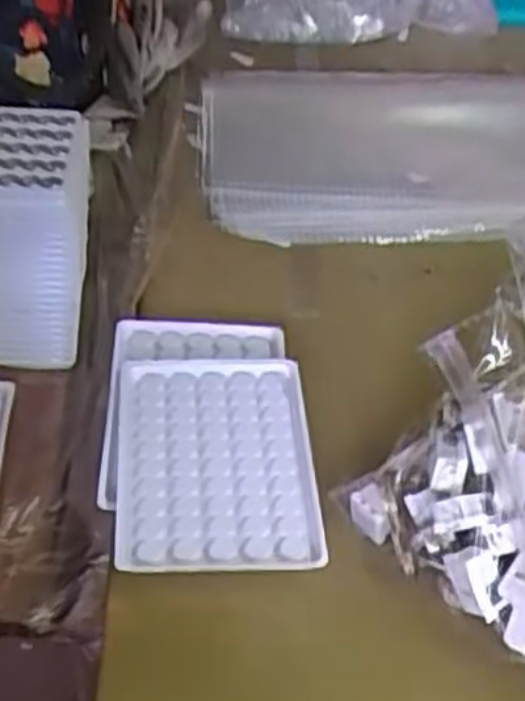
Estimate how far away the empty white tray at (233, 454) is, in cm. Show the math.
Endpoints: (116, 469), (314, 469)
Physical span ≈ 9.7 cm
Span in pixels = 314 - 116 = 198 px
Focal length ≈ 950 px
Distance = focal length × physical span / span in pixels = 950 × 9.7 / 198 = 46.5 cm
